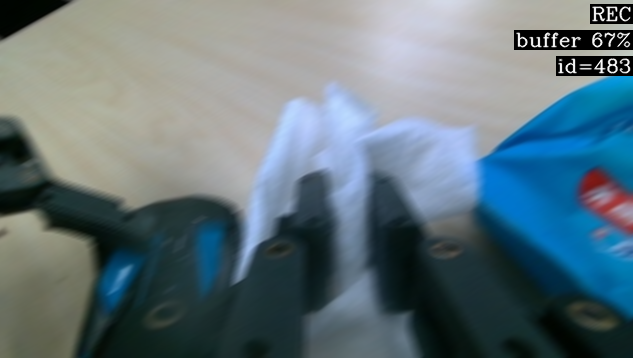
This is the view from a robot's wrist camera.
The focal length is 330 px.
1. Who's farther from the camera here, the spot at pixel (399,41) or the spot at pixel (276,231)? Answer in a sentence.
Of the spot at pixel (399,41) and the spot at pixel (276,231), the more remote from the camera is the spot at pixel (399,41).
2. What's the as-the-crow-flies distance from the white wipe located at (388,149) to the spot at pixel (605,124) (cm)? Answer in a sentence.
The estimated distance from the spot at pixel (605,124) to the white wipe located at (388,149) is 7.1 centimetres.
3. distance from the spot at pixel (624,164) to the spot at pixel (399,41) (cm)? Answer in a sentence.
The spot at pixel (624,164) and the spot at pixel (399,41) sit about 16.7 centimetres from each other.
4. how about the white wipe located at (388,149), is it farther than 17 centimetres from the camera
nope
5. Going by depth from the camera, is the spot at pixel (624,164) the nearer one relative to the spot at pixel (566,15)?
yep
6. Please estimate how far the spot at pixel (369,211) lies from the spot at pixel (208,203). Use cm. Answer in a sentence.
The distance of the spot at pixel (369,211) from the spot at pixel (208,203) is about 8.1 centimetres.
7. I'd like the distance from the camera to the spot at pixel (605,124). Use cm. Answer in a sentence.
The spot at pixel (605,124) sits 10.2 centimetres from the camera.
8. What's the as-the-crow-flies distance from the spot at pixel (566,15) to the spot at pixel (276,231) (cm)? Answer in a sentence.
The vector from the spot at pixel (566,15) to the spot at pixel (276,231) has a length of 24.4 centimetres.
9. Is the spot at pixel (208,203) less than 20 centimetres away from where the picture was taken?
yep
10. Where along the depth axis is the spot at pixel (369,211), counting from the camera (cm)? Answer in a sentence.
The distance between the lens and the spot at pixel (369,211) is 8.5 centimetres.
